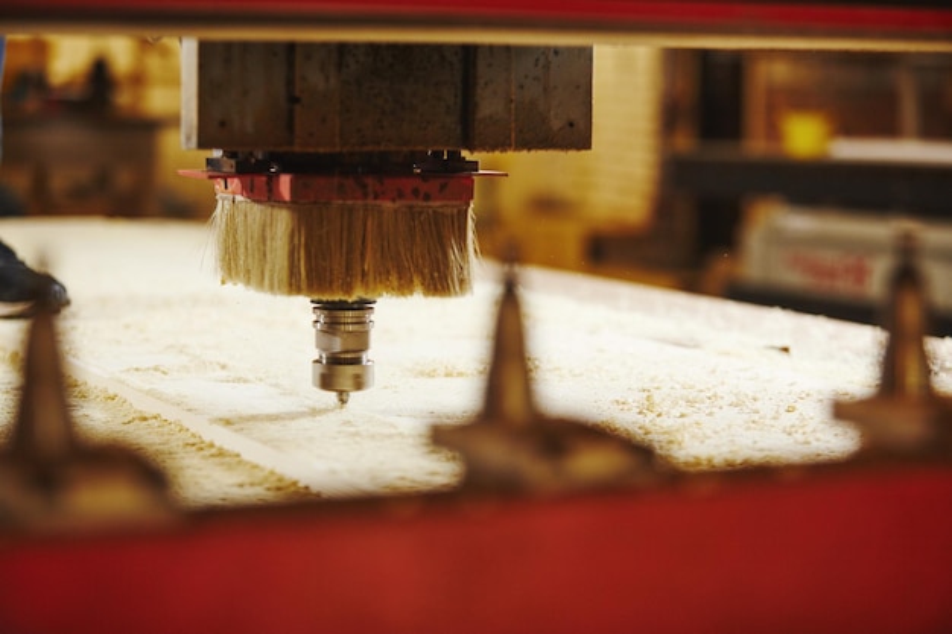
<question>How long is the brush shroud physically?</question>
<answer>0.20m</answer>
<question>What's the camera's distance to the brush shroud?</question>
<answer>1.68m</answer>
